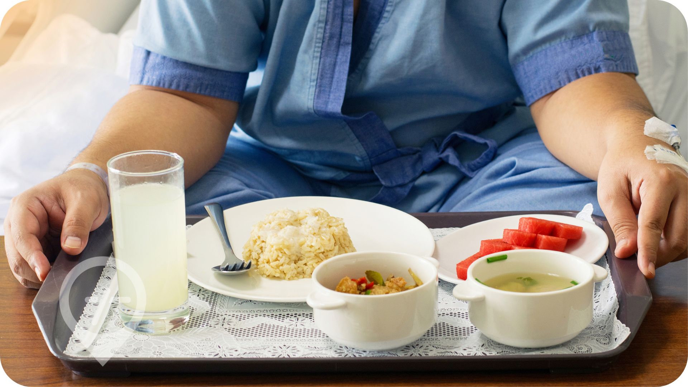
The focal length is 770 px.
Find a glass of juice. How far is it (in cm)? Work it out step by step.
Location: (150, 238)
Opposite edges: (144, 151), (155, 332)
Size in pixels = sqrt((155 - 144)**2 + (332 - 151)**2) = 181 px
Physical size ~ 13.4 cm
Distance = focal length * physical size / size in pixels = 770 * 13.4 / 181 = 57.0 cm
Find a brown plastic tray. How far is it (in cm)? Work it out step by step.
Location: (129, 365)
Opposite edges: (42, 321), (644, 316)
Size in pixels = sqrt((644 - 42)**2 + (321 - 316)**2) = 602 px
Physical size ~ 44.6 cm
Distance = focal length * physical size / size in pixels = 770 * 44.6 / 602 = 57.0 cm
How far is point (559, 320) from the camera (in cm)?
53.8
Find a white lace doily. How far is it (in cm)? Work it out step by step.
Location: (303, 336)
Opposite edges: (72, 336), (625, 328)
Size in pixels = sqrt((625 - 72)**2 + (336 - 328)**2) = 553 px
Physical size ~ 41.7 cm
Distance = focal length * physical size / size in pixels = 770 * 41.7 / 553 = 58.1 cm
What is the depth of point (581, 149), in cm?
83.8
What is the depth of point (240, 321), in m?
0.605
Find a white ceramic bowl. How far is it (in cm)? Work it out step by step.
Location: (530, 307)
Opposite edges: (456, 297), (591, 296)
Size in pixels = sqrt((591 - 456)**2 + (297 - 296)**2) = 135 px
Physical size ~ 9.5 cm
Distance = focal length * physical size / size in pixels = 770 * 9.5 / 135 = 54.2 cm
